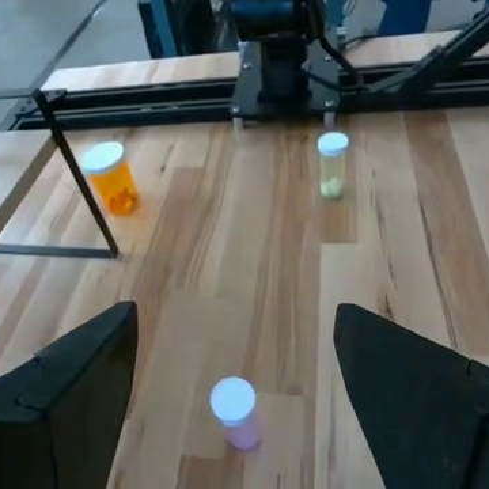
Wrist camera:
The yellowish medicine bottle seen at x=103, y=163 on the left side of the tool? yes
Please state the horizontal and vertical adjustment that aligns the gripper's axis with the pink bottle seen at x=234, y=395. right by 6 millimetres and down by 111 millimetres
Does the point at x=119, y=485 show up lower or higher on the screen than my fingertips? lower
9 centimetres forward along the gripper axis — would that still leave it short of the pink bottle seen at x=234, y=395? yes
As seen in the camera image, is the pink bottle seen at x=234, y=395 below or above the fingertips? below
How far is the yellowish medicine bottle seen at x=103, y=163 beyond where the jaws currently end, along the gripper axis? 332 millimetres
